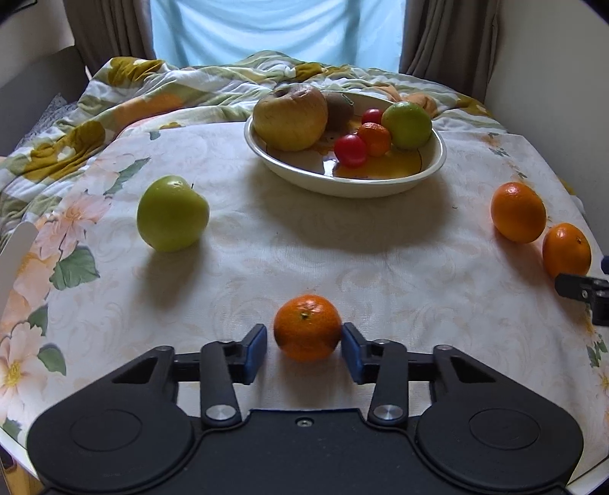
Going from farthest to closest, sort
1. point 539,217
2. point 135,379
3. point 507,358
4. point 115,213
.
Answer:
point 115,213
point 539,217
point 507,358
point 135,379

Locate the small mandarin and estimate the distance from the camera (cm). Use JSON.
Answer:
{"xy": [307, 326], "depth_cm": 13.5}

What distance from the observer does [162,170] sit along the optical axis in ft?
0.863

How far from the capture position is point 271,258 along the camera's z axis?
196 mm

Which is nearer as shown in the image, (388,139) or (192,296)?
(192,296)

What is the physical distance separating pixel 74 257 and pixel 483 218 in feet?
1.244

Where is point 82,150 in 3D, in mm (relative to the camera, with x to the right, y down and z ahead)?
(-718, -372, 647)

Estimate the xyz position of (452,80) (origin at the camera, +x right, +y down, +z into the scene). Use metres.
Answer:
(0.729, -0.920, 1.040)

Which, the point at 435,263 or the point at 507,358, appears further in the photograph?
the point at 435,263

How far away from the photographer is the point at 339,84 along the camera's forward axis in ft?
2.729

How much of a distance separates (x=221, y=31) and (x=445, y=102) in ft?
3.735

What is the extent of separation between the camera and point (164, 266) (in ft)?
0.627

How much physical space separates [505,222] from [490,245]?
0.080 ft

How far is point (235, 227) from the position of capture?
213mm

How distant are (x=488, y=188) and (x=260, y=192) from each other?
238 millimetres

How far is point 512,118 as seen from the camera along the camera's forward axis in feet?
2.688

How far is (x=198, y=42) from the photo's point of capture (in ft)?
3.496

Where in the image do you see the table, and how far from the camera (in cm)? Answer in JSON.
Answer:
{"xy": [380, 266], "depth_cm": 19.2}

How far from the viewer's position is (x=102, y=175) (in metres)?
0.267
